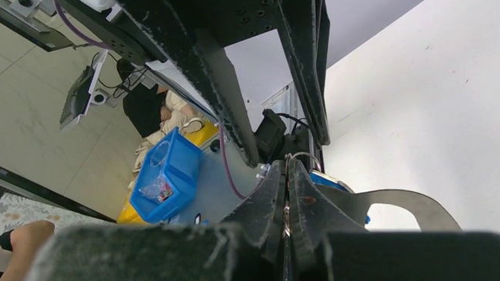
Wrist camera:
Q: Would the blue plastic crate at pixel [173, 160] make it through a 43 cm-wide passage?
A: yep
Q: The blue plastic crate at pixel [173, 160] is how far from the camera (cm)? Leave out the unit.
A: 90.6
